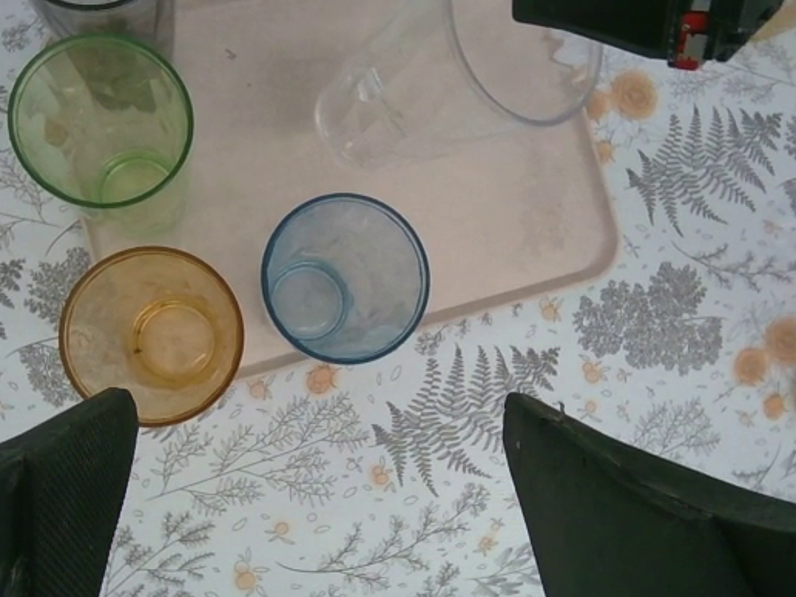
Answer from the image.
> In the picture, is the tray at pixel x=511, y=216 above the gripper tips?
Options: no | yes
yes
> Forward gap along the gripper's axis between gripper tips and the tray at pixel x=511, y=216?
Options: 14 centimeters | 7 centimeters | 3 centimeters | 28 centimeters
28 centimeters
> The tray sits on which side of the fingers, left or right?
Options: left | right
right
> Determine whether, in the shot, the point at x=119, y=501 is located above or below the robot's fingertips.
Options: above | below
below
